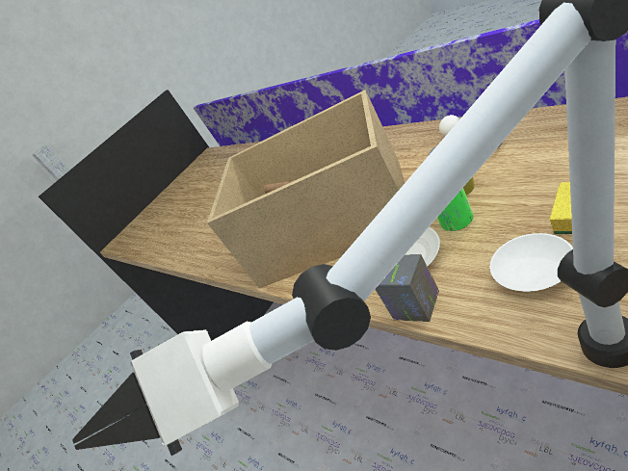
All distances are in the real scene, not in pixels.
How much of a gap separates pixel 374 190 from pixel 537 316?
387 millimetres

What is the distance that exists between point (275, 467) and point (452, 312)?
49.59 inches

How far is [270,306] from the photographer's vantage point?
8.196 ft

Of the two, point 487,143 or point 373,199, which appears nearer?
point 487,143

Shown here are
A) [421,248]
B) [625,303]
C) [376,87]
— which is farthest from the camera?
[376,87]

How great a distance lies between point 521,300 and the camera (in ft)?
2.545

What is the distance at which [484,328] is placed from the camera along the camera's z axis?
0.768 meters

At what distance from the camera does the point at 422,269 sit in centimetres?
81.9

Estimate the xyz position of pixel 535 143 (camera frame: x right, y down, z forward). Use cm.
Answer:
(48.3, -20.2, 105.2)

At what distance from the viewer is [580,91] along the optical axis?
1.454ft

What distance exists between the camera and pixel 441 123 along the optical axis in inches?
47.41

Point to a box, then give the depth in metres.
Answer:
[409,290], 0.787 metres

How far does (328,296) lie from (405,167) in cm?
90.5

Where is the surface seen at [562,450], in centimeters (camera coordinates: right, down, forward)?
(70.5, 61.2, 137.8)

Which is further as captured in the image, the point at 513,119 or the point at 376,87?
the point at 376,87

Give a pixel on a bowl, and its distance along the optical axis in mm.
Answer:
(529,262), 818 mm

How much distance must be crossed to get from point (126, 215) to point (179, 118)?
1.589ft

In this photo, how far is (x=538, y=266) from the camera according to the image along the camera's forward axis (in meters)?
0.803

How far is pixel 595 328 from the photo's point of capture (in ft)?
2.017
